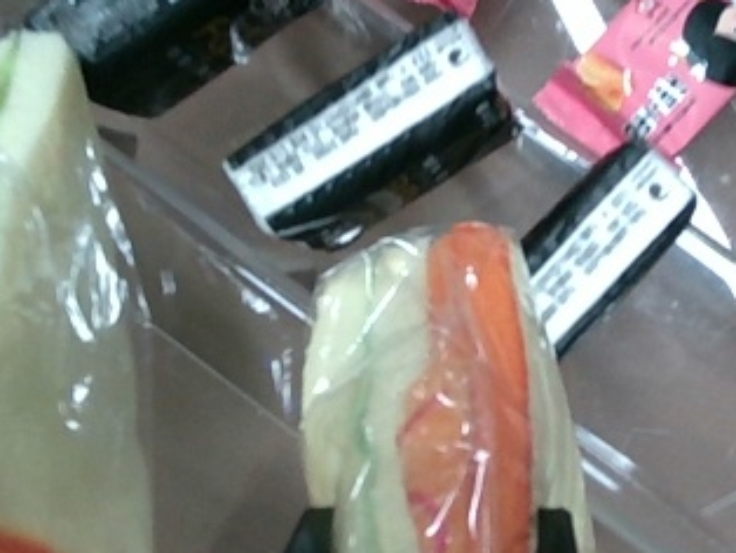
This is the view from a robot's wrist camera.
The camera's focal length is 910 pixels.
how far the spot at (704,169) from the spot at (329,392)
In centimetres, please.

Around 24.2 centimetres.

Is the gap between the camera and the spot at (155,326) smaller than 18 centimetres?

No.

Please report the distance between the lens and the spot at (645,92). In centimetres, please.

Around 29.7 centimetres.

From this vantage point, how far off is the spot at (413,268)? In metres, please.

Around 0.178 metres.

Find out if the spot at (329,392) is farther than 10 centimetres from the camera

Yes.

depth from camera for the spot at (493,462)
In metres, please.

Around 0.146 metres.

